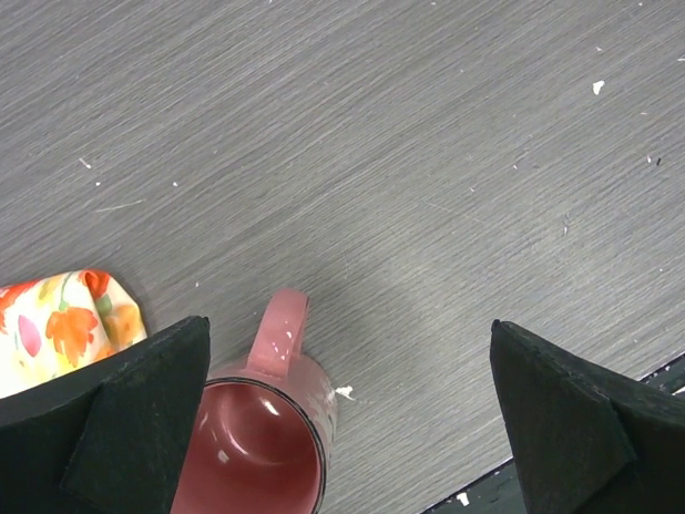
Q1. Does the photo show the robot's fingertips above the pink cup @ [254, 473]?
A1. yes

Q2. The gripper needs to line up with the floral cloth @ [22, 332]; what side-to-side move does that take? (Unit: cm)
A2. left: 20.1

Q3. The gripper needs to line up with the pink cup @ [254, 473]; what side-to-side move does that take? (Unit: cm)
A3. left: 6.4

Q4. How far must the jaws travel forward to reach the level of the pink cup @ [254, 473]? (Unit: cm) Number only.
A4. 1.5

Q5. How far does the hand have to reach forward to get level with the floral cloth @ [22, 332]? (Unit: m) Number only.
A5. 0.074

